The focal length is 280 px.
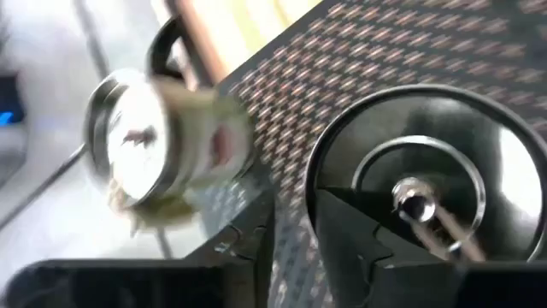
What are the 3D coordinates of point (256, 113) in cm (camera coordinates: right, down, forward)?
(-1.5, -3.4, 21.8)

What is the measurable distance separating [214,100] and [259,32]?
240 mm

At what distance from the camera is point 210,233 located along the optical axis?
0.781ft

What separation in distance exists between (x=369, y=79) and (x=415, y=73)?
0.026 metres

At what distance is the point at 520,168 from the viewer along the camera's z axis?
0.368 feet

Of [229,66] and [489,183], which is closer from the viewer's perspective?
[489,183]

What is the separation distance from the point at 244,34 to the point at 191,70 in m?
0.099

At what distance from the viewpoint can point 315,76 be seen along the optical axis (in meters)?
0.194

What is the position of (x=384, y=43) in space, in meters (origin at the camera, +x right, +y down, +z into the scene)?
(0.068, -0.071, 0.172)

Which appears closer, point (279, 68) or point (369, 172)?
point (369, 172)

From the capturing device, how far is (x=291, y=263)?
20.0 cm

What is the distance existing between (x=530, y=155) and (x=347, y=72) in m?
0.106

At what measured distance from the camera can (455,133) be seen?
0.117 meters

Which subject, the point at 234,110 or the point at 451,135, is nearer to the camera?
the point at 451,135

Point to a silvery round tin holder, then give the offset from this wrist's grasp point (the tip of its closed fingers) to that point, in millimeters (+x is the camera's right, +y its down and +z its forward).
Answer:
[410, 172], offset (50, -12, 13)

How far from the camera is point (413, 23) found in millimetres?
164

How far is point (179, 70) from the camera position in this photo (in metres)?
0.429

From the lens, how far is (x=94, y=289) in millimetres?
36
